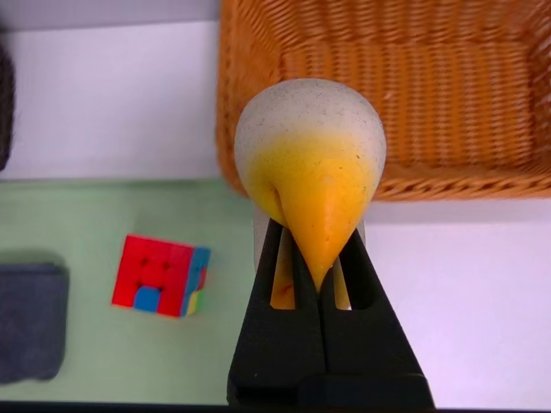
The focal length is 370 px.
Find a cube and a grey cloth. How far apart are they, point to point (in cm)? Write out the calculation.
Cube: pixel (160, 277), depth: about 28.2 cm
Grey cloth: pixel (7, 296), depth: about 30.4 cm
Offset across the image: about 13.5 cm
Depth offset = 30.4 - 28.2 = 2.2 cm
Distance = sqrt(offset across the image^2 + depth offset^2) = sqrt(13.5^2 + 2.2^2) = 13.7 cm
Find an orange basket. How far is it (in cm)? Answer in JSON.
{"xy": [495, 79], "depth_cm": 32.8}
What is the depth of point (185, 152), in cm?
35.8
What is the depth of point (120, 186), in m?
0.354
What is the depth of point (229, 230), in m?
0.339
